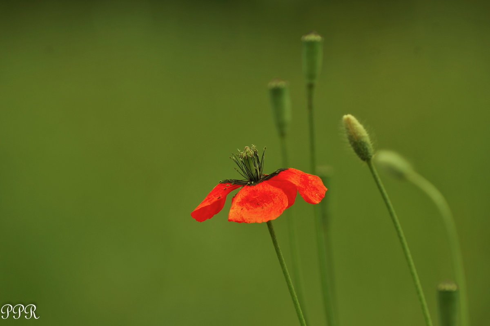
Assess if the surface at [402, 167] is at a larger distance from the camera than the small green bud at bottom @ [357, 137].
Yep.
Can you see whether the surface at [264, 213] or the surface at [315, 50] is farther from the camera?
The surface at [315, 50].
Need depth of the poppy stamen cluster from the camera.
~0.268 metres.
